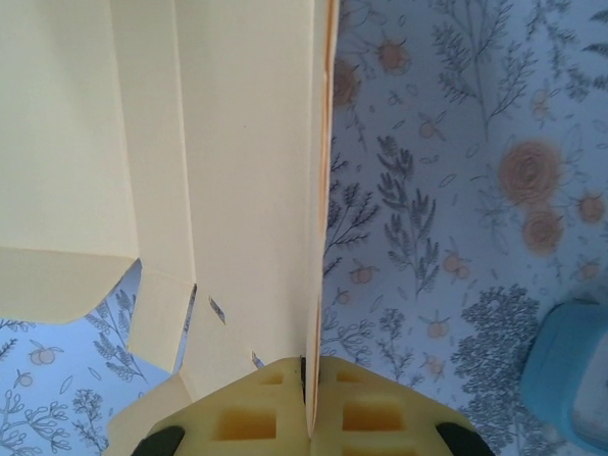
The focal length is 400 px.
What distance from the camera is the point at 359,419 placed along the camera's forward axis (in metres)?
0.072

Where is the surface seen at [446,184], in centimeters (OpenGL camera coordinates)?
(9.1, 2.8, -25.5)

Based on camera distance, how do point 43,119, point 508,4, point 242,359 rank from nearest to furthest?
point 242,359
point 43,119
point 508,4

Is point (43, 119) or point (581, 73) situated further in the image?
point (581, 73)

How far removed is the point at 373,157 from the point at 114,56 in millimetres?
149

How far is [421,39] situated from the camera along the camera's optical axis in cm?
23.5

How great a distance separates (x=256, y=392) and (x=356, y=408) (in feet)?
0.061

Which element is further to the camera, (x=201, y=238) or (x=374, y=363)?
(x=374, y=363)

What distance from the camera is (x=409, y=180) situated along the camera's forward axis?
0.823 ft

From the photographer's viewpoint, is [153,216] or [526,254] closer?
[153,216]

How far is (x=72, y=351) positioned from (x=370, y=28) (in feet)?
0.864

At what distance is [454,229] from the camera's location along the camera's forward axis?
0.262m

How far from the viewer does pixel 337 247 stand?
253 mm

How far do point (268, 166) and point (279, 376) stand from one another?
4.8 cm

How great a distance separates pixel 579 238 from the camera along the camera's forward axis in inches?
10.88

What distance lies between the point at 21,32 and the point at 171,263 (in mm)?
124

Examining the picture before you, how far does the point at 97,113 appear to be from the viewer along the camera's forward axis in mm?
183

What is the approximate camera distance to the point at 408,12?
0.231 metres

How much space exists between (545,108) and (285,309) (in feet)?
0.799

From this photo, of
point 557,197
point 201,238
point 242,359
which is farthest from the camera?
point 557,197

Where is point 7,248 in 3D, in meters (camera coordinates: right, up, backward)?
(-0.148, -0.010, -0.197)

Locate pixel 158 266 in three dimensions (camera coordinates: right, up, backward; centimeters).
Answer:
(-7.0, -1.9, -19.0)

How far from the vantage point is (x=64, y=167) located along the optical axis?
18.9 centimetres
